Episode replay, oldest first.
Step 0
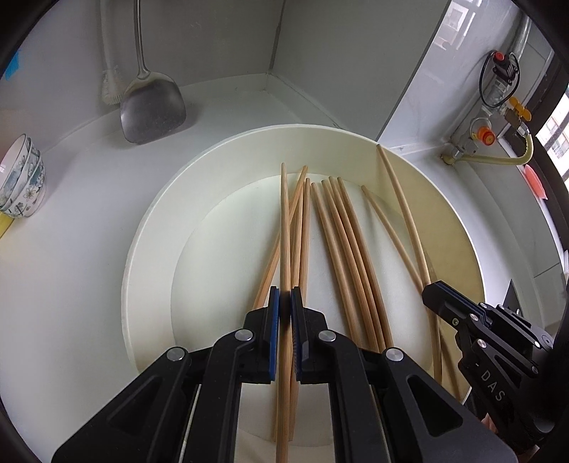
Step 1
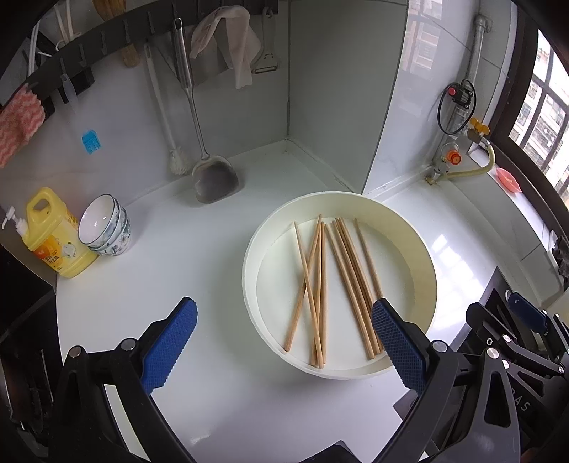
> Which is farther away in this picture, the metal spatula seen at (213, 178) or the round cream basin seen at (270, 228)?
The metal spatula.
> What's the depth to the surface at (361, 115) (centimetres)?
30.7 cm.
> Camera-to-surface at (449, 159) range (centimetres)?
37.9 cm.
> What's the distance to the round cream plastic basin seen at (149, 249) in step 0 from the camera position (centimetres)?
12.1 cm.
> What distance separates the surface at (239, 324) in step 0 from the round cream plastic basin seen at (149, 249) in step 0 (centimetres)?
8.4 cm.
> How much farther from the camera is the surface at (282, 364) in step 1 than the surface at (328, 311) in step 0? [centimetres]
11.6 cm.
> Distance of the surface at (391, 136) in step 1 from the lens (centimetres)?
31.1 cm.
